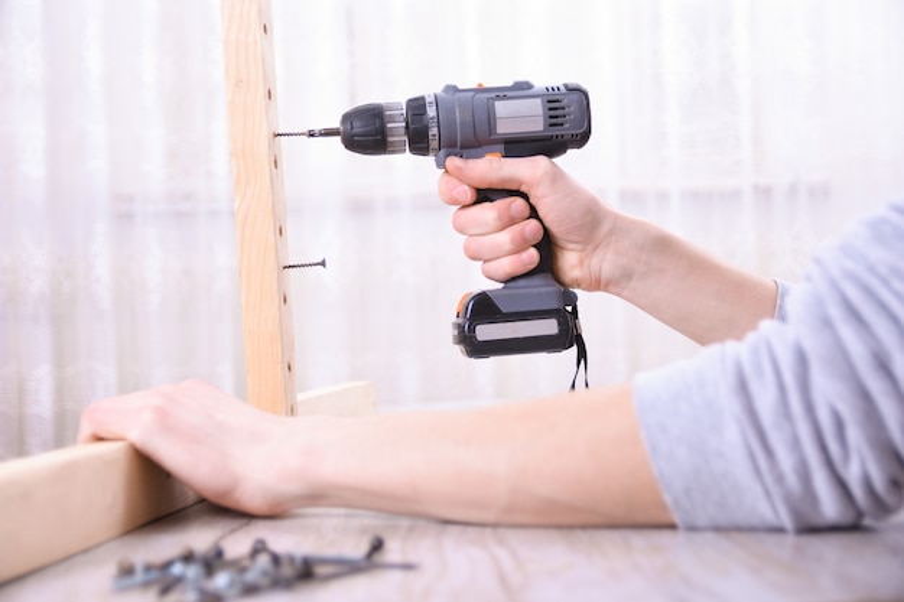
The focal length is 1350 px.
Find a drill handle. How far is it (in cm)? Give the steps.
Pixel: (540, 246)
Edges: (497, 188), (552, 282)
Size in pixels = √((552 − 497)² + (282 − 188)²) = 109 px
Actual size ≈ 8.4 cm
Distance from the camera = focal length × actual size ÷ size in pixels = 1350 × 8.4 ÷ 109 = 104.0 cm
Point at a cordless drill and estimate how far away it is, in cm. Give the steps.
Pixel: (480, 136)
Edges: (451, 87), (572, 384)
Size in pixels = √((572 − 451)² + (384 − 87)²) = 321 px
Actual size ≈ 24.4 cm
Distance from the camera = focal length × actual size ÷ size in pixels = 1350 × 24.4 ÷ 321 = 102.6 cm
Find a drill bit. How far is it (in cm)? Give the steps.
Pixel: (312, 133)
Edges: (273, 134), (341, 132)
Size in pixels = √((341 − 273)² + (134 − 132)²) = 68 px
Actual size ≈ 5.2 cm
Distance from the camera = focal length × actual size ÷ size in pixels = 1350 × 5.2 ÷ 68 = 103.2 cm
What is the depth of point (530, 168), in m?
1.017
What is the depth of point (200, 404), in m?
0.786
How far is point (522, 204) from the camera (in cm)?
102.5
